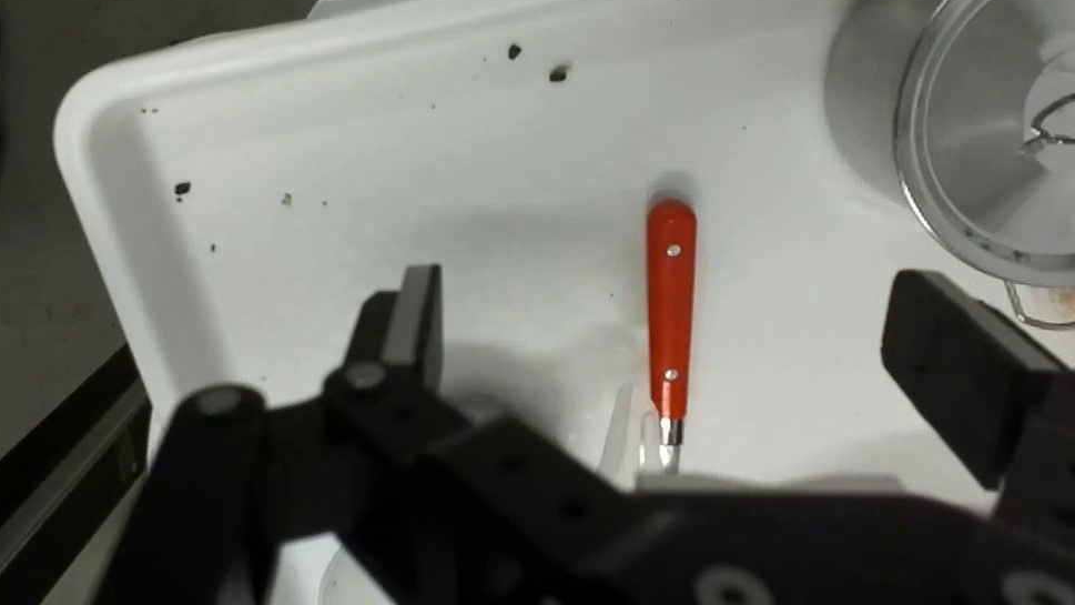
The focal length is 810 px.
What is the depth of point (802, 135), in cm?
29.8
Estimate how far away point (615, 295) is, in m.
0.32
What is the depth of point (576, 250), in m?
0.31
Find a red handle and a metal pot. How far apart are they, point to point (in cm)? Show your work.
Red handle: pixel (671, 214), depth ≈ 29.5 cm
Metal pot: pixel (1022, 73), depth ≈ 22.0 cm
Offset across the image ≈ 8.8 cm
Depth offset = 29.5 - 22.0 = 7.5 cm
Distance = √(offset across the image² + depth offset²) = √(8.8² + 7.5²) = 11.6 cm
